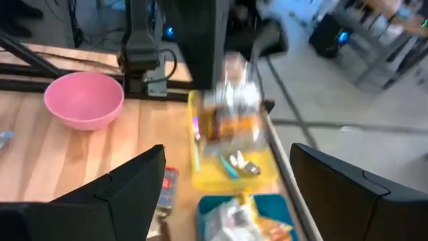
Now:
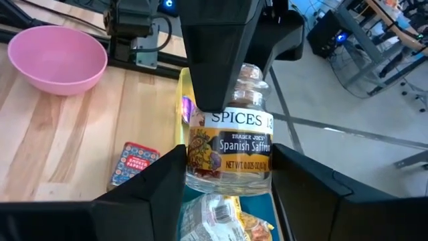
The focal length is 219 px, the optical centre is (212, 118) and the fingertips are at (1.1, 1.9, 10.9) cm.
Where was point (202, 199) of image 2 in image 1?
[221, 208]
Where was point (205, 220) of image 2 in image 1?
[225, 226]
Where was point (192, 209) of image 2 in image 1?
[213, 218]
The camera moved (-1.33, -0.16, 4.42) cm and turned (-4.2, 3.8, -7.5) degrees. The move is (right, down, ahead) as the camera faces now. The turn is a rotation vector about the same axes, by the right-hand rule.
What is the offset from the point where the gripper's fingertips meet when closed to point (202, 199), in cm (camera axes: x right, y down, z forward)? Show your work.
In image 1: (221, 208)
Lens distortion: small
Corrected for the turn = (221, 208) rotated by (4.2, -3.8, 7.5) degrees = (196, 189)
Parallax in y = 189 − 199 = -10 px
Pixels from centre = 189 − 118 = 71 px
Depth = (focal length × move down − pixels from centre × move ahead) / parallax = (219 × (-0.16) − 71 × 4.42) / (-10) = (-35.04 − 313.82) / (-10) = -348.86 / (-10) = 34.9 cm
Right of the camera = (x − centre x) × depth / focal length = (202 − 212) × 34.9 / 219 = -1.6 cm
Down from the camera = (y − centre y) × depth / focal length = (199 − 118) × 34.9 / 219 = 12.9 cm
Offset = (right, down, depth) − fingertips = (-1.6, 12.9, 34.9) − (1.1, 1.9, 10.9) = (-2.7, 11.0, 24.0) cm
Between the fingers? no
